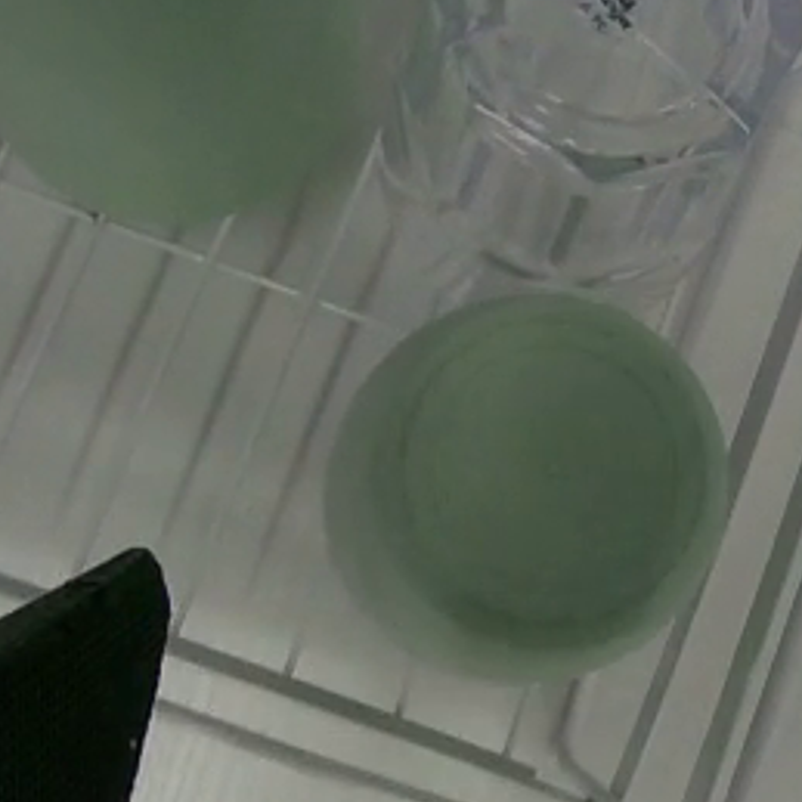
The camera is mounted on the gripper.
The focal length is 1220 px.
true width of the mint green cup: 6.0 cm
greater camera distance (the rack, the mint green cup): The rack
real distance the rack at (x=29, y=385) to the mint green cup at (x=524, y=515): 19.3 cm
